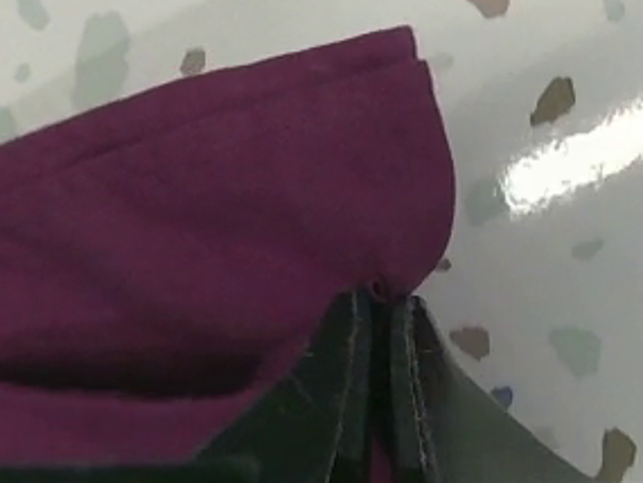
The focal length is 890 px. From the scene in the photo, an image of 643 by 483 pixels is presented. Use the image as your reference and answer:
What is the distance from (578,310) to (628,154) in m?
0.04

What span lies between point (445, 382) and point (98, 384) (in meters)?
0.16

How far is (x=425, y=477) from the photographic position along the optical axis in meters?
0.07

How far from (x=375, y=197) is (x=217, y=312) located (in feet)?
0.17

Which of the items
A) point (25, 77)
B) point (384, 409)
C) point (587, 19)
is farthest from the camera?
point (25, 77)

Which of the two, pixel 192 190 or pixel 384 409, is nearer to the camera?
pixel 384 409

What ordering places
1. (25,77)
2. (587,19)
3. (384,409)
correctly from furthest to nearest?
(25,77) → (587,19) → (384,409)

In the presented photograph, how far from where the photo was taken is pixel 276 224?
23.0 cm

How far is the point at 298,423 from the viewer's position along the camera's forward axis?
9.1cm

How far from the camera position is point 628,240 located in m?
0.23

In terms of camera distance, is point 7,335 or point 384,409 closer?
point 384,409

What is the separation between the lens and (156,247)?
0.766ft

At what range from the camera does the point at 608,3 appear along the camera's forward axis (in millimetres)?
226

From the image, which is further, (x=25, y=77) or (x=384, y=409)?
(x=25, y=77)

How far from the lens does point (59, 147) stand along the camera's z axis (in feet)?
0.78

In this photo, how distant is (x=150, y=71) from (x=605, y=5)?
0.404 ft

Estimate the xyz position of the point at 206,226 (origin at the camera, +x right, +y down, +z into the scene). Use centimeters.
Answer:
(-2.9, -0.4, 23.2)

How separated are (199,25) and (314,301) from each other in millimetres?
80

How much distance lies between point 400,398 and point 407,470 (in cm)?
2.1

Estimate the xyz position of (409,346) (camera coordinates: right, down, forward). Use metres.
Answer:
(0.012, 0.014, 0.116)

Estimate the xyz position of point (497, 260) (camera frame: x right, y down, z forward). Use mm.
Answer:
(47, 5, 233)

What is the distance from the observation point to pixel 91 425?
237mm

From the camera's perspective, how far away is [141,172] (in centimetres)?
23.3
